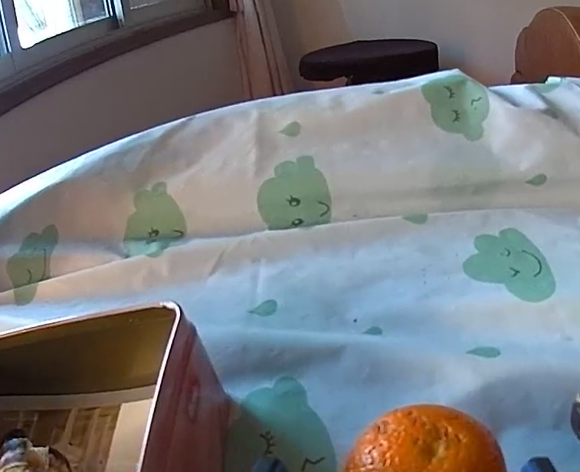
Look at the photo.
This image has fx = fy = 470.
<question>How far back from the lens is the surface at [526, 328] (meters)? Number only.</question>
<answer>0.174</answer>
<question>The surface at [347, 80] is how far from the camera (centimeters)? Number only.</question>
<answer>198.1</answer>
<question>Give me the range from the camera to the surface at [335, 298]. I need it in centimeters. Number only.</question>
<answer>21.8</answer>
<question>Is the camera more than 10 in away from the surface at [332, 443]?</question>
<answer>no</answer>
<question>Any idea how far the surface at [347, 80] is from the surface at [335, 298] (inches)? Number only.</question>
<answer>75.3</answer>
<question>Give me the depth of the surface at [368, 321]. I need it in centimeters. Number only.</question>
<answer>20.2</answer>
